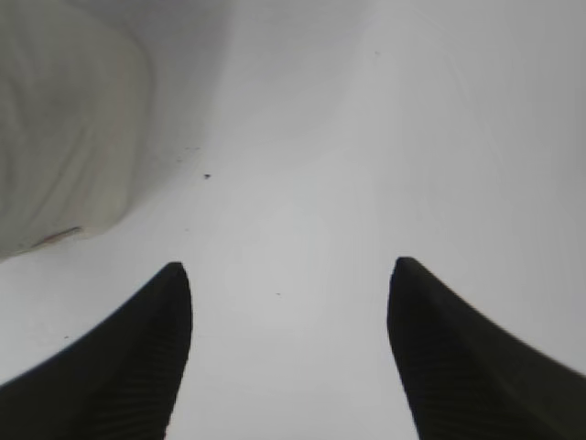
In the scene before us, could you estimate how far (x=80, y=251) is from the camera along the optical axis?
12.11 inches

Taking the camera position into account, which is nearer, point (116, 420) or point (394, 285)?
point (116, 420)

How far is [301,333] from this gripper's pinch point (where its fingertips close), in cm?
18.1

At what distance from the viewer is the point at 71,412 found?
2.39 inches

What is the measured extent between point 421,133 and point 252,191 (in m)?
0.110

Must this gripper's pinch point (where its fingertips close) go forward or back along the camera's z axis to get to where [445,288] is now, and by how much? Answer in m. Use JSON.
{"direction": "back", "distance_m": 0.020}

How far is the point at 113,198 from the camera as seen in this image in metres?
0.289

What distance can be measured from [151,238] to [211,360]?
9.1 cm

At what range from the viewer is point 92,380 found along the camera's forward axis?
6.9 cm

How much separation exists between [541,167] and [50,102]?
258mm

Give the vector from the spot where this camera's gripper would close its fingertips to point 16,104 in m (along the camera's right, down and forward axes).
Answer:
(-0.108, -0.064, 0.057)

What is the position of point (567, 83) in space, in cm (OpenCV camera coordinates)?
(15.3, -6.7, 25.4)

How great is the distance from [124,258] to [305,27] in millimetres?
190

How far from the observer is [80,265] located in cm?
30.9

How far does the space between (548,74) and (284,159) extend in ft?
0.520

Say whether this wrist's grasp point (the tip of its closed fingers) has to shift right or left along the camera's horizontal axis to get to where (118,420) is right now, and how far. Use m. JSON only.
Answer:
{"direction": "left", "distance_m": 0.028}

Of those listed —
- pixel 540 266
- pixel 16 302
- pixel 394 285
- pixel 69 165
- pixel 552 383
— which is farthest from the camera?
pixel 16 302

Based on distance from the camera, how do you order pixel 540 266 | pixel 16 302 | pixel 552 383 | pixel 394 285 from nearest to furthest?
pixel 552 383, pixel 394 285, pixel 540 266, pixel 16 302

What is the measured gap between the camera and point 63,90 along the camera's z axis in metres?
0.209

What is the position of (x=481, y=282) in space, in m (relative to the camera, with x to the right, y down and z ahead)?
(0.112, 0.048, 0.273)

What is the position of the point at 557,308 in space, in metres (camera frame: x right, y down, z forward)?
(0.155, 0.062, 0.268)

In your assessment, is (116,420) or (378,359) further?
(378,359)

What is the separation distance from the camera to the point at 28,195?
0.202m

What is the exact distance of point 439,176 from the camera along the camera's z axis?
10.61 inches

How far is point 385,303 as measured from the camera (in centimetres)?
28.2

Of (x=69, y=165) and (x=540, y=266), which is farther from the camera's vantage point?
(x=540, y=266)

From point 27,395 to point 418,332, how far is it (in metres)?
0.073
